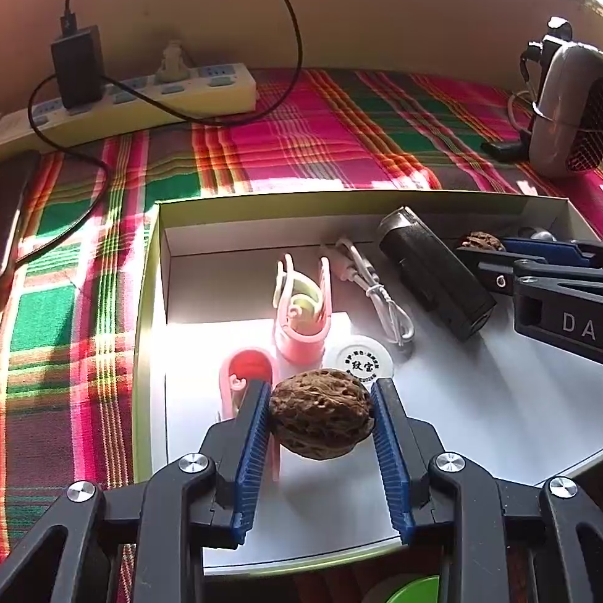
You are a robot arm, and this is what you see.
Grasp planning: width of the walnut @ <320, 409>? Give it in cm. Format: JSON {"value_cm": 2.9}
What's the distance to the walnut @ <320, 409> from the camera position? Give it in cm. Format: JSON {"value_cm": 10.2}
